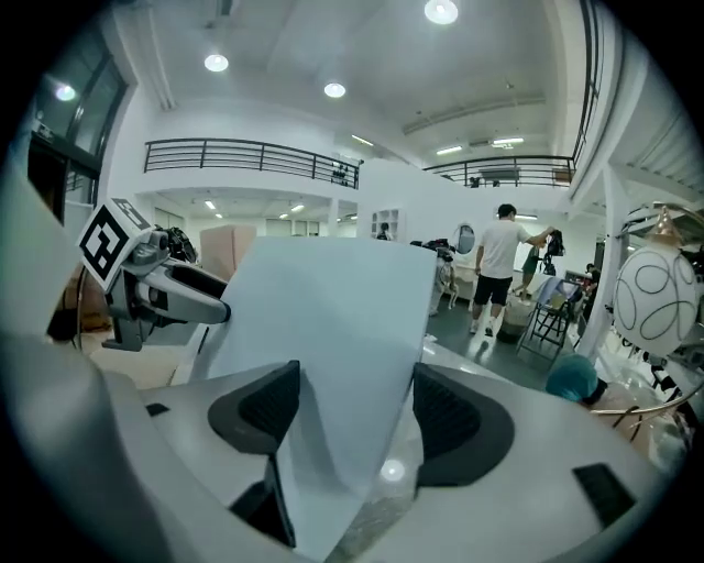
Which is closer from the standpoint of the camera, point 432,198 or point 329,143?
point 432,198

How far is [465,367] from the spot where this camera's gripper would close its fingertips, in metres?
0.437

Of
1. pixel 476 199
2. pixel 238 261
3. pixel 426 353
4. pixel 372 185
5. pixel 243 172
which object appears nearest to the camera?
pixel 238 261

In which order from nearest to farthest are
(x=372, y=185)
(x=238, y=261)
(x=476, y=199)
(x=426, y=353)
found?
(x=238, y=261) → (x=426, y=353) → (x=476, y=199) → (x=372, y=185)

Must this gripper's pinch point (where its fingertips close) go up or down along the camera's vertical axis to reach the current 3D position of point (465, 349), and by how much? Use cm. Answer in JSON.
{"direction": "down", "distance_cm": 67.4}

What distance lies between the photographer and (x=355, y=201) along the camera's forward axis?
502.8 cm

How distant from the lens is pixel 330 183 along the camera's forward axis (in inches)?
174.54

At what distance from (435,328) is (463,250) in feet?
5.866

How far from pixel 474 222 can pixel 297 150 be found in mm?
4755

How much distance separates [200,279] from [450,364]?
55.7 cm

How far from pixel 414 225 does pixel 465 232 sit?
117.2cm

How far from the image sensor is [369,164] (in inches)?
174.96

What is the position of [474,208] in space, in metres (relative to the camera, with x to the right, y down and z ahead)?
(2.238, -1.412, 2.565)

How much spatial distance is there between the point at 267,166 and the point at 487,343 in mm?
5784

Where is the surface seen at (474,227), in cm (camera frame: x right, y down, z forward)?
(221.7, -105.1, 261.2)

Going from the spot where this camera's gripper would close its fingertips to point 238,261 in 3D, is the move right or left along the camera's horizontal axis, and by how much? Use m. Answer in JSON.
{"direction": "left", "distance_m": 0.245}

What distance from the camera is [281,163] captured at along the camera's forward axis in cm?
370.6

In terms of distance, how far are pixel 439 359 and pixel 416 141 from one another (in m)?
8.580

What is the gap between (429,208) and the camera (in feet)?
10.593

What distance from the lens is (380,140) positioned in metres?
5.225

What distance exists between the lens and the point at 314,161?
411.8cm

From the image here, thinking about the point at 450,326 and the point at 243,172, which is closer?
the point at 450,326

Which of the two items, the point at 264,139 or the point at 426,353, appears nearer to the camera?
the point at 426,353

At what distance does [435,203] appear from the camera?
3.127 meters

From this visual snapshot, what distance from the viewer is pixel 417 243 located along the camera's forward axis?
3.501 metres

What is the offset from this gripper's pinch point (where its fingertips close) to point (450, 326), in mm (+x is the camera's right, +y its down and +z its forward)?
(1313, 533, 1956)

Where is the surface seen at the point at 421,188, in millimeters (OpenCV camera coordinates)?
(1490, -2131, 3279)
